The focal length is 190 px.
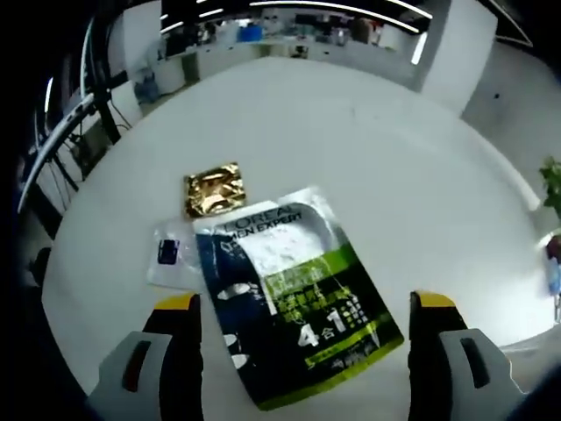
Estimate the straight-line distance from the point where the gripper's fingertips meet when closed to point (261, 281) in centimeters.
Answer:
2.4

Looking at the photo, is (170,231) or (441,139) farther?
(441,139)

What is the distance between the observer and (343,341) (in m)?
0.106

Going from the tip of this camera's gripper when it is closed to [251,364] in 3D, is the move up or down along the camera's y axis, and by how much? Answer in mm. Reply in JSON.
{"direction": "down", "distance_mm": 49}

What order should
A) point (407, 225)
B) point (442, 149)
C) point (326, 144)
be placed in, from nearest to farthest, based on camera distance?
point (407, 225) → point (326, 144) → point (442, 149)

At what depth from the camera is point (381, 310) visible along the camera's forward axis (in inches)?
4.73

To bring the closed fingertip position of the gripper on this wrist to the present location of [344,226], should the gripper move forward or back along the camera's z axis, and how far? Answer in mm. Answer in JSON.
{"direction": "forward", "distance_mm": 38}

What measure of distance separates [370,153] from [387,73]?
87.4 cm

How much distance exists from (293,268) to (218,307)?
0.207 feet

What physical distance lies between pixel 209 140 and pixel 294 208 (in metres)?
0.158

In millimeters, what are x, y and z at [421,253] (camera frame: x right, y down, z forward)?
(121, 36, 153)

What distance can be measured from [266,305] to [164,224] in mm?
122

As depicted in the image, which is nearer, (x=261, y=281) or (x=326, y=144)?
(x=261, y=281)

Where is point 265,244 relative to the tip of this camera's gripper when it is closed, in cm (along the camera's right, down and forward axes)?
(-2.4, -2.8, 2.0)

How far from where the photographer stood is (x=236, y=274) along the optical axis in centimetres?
12.7

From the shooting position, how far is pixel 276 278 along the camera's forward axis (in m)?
0.129

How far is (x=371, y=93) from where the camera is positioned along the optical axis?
40.8 centimetres

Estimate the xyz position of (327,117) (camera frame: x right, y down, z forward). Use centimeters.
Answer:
(4.7, -16.4, 27.5)

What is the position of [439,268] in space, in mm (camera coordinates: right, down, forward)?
(144, 54, 144)

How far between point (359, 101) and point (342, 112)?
10.8cm

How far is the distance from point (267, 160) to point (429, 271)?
207 millimetres

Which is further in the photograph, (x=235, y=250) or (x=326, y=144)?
(x=326, y=144)

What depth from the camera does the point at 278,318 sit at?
113mm

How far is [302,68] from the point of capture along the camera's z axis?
0.494 metres

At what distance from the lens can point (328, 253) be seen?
0.476 ft

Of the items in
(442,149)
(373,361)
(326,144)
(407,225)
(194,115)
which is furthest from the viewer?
(442,149)

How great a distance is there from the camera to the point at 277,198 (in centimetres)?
17.2
